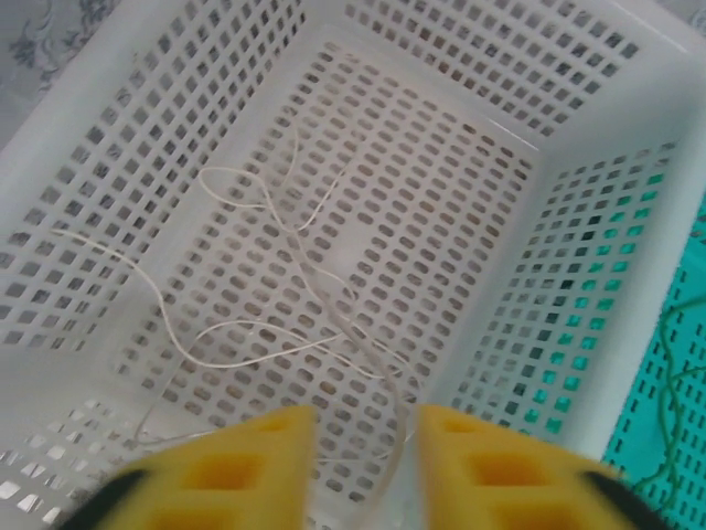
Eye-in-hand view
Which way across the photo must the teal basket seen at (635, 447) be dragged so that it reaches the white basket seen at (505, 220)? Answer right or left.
Left.
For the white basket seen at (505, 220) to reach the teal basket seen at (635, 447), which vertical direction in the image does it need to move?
Down.
